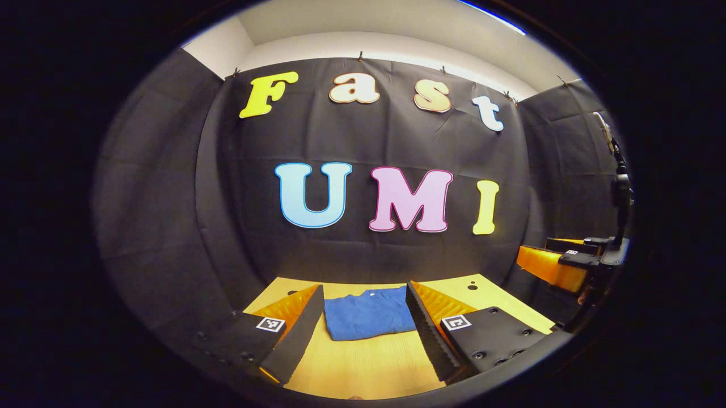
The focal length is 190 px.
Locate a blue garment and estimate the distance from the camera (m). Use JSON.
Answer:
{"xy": [368, 313], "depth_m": 0.530}

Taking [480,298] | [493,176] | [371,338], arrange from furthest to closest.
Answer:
[493,176]
[480,298]
[371,338]

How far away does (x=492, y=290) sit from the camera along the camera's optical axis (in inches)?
23.61

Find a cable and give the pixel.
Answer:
(620, 192)

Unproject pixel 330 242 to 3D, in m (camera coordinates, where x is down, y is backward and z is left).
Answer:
(0.166, -0.784, 0.138)

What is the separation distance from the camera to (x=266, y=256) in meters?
0.820

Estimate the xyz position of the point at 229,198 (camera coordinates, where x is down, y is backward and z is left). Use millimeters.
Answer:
(-65, -739, 668)

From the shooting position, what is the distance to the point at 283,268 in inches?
32.45

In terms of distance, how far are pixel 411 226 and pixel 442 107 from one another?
2.141 feet

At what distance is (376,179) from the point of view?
73.4cm

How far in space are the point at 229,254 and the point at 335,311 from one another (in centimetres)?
62.5

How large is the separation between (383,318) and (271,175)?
0.813m

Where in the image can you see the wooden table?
(363,368)

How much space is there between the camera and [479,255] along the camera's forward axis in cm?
76.8

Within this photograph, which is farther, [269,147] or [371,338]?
[269,147]

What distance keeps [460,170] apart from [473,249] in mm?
449

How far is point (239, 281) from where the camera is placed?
2.406 ft

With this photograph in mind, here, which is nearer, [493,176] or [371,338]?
[371,338]

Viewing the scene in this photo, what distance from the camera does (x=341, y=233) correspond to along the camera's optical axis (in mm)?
775

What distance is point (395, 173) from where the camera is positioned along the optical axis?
72.5 centimetres
